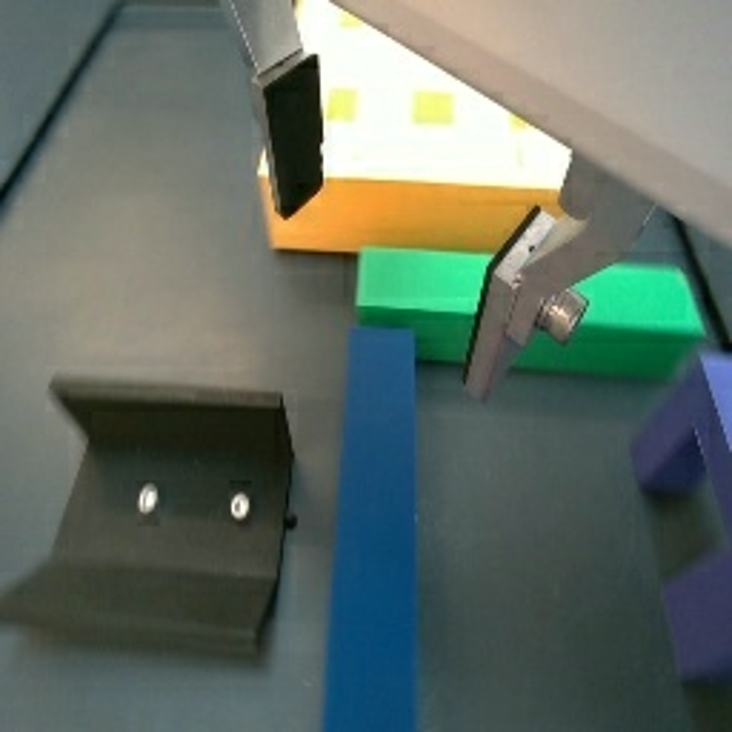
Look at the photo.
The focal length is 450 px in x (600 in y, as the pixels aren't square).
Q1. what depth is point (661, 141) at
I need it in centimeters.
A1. around 6.2cm

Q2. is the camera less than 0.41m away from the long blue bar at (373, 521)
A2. yes

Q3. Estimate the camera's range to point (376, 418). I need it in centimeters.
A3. around 22.7cm

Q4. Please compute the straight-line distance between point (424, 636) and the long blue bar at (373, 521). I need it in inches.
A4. around 2.1in

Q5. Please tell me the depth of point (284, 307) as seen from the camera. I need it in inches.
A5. around 12.1in

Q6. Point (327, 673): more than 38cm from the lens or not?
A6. no

